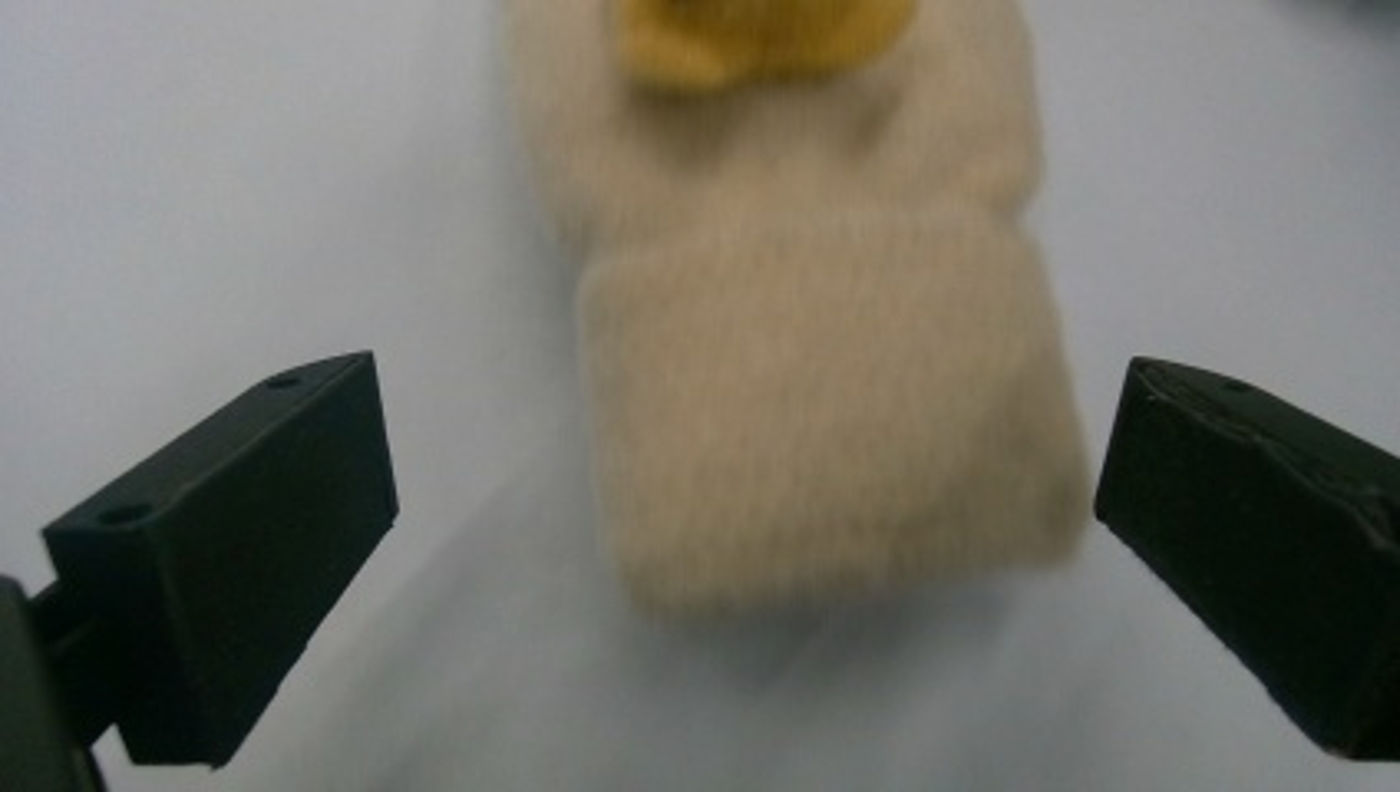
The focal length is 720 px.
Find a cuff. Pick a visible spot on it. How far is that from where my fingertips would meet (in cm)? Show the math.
Where the fingertips would meet: pixel (764, 409), depth ~ 11.2 cm
Cuff: pixel (827, 404), depth ~ 9.3 cm
Ahead = object depth - fingertip depth = 9.3 - 11.2 = -1.9 cm
Right of the fingertips ~ 0.7 cm
Down from the fingertips ~ -0.1 cm
Straight-line distance = sqrt(ahead**2 + right**2 + down**2) = sqrt((-1.9)**2 + 0.7**2 + (-0.1)**2) = 2.0 cm
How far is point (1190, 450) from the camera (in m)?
0.071
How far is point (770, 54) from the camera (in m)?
0.097
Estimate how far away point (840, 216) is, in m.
0.100
